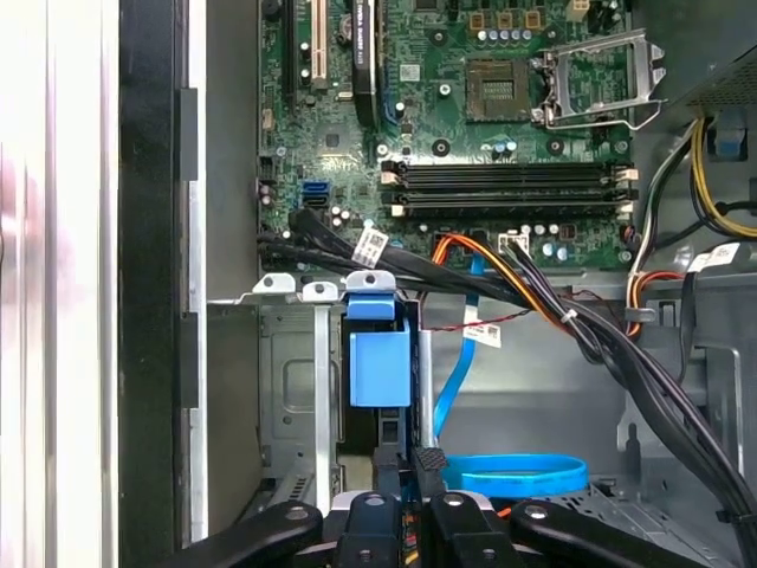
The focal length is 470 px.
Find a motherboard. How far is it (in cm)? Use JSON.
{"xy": [406, 129], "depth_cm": 31.0}
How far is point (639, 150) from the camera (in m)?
0.317
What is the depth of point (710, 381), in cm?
30.2
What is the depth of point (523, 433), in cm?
32.1
